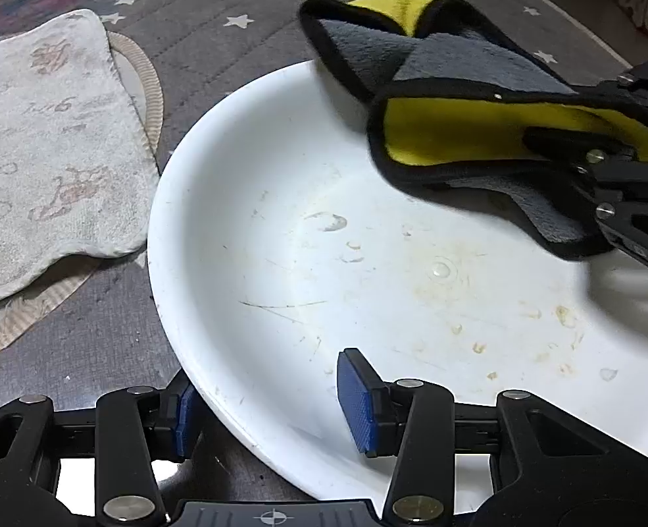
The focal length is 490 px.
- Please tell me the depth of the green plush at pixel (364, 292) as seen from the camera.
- I can't spot any green plush.
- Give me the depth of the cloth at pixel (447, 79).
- About 18.8 cm.
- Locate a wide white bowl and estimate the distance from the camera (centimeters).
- (289, 238), 20.4 cm
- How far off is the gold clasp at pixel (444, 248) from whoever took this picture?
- I don't see a gold clasp.
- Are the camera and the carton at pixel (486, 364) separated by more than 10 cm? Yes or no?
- I don't see a carton.
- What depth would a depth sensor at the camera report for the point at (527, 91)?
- About 18.0 cm.
